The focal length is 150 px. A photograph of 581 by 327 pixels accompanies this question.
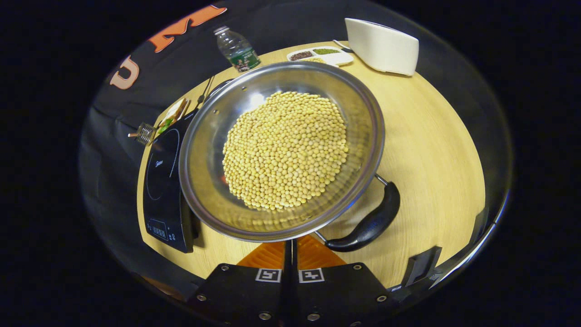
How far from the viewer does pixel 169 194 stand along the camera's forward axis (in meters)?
0.211

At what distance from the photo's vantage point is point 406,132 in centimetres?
16.5

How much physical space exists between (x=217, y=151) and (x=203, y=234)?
168 millimetres

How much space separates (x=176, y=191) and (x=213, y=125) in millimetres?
143

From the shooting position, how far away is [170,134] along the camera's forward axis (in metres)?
0.257

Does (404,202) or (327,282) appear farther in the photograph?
(404,202)

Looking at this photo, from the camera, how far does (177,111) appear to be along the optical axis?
1.122 ft

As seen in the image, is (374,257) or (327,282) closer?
(327,282)

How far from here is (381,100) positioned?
7.50 inches

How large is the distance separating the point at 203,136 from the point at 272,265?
220 millimetres

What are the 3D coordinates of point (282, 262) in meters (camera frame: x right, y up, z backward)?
(-0.004, -0.062, -0.082)

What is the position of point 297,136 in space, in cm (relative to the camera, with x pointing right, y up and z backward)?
(1.3, 5.9, -17.9)

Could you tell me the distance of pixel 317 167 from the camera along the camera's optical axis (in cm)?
16.4

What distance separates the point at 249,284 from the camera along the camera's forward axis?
51 millimetres

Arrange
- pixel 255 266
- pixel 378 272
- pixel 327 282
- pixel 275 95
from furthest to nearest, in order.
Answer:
pixel 275 95 > pixel 378 272 > pixel 255 266 > pixel 327 282

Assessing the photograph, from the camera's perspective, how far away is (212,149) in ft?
0.685

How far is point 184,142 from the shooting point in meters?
0.180

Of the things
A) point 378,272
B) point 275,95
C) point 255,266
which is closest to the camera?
point 255,266

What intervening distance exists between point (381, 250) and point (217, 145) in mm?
289

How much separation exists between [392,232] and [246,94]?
30.5 cm

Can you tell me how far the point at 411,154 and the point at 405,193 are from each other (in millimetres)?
66

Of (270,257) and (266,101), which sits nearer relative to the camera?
(270,257)

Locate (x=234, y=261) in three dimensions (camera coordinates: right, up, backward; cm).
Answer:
(-8.4, -15.2, -19.1)
